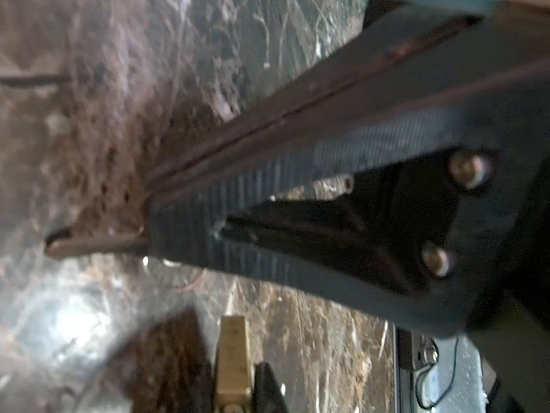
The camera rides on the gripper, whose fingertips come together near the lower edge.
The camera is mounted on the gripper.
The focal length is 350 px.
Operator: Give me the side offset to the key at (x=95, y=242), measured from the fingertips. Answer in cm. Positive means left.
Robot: 2.9
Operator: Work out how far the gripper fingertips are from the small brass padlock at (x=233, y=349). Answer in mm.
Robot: 14
